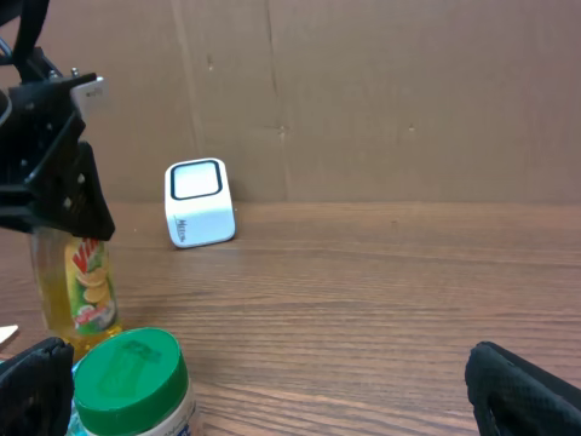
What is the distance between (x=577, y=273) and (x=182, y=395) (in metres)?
0.408

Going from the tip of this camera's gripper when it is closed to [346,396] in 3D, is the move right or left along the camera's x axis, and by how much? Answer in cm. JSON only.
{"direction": "right", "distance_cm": 4.6}

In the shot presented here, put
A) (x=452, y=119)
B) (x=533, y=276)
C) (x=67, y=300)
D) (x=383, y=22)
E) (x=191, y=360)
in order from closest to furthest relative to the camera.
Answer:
(x=67, y=300)
(x=191, y=360)
(x=533, y=276)
(x=383, y=22)
(x=452, y=119)

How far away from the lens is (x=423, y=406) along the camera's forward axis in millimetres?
289

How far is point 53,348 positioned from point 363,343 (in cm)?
30.1

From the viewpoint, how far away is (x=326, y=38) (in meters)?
0.536

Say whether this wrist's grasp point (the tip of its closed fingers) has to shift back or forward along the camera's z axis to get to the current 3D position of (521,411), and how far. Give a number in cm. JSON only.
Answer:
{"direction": "back", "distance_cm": 1.8}

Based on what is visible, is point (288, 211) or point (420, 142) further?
point (288, 211)

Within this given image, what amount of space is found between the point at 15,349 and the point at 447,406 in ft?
1.314

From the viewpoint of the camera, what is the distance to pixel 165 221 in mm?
631

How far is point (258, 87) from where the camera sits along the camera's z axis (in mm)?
588

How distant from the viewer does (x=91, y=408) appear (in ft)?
0.691

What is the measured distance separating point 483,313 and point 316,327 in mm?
157

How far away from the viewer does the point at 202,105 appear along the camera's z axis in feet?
2.039

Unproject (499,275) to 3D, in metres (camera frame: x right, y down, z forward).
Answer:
(0.222, 0.061, 0.422)

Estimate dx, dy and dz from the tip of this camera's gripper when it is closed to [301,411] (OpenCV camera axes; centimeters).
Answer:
(1.1, 11.0, 19.9)

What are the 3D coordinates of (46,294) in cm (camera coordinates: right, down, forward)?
(-18.1, 5.7, 28.4)

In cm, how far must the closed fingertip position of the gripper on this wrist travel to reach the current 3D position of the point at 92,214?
23.9

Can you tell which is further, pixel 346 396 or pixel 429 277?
pixel 429 277

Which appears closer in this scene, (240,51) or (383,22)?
(383,22)

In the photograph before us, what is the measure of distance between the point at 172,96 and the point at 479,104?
457 millimetres

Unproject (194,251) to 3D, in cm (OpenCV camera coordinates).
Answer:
(-13.0, 4.5, 52.9)

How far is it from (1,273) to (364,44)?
586 mm

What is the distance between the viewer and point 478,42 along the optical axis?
0.498 meters

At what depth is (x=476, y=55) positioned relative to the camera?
504 millimetres

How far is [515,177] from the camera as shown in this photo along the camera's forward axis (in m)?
0.561

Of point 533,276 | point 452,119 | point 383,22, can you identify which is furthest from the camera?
point 452,119
